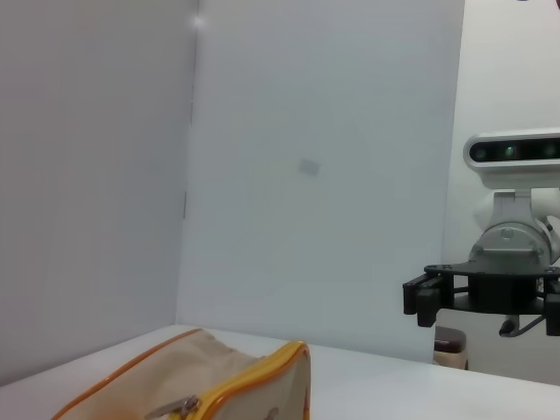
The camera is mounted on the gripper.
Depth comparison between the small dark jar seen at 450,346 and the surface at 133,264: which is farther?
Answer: small dark jar seen at 450,346
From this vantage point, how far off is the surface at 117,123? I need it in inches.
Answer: 31.8
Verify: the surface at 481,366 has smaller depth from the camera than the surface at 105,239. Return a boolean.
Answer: False
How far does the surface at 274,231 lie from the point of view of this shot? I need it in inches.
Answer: 37.6
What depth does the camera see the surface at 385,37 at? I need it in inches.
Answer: 34.8
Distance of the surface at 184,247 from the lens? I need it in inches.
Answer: 39.7
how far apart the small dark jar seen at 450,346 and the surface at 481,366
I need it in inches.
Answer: 21.0
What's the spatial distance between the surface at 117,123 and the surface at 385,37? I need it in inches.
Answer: 15.3
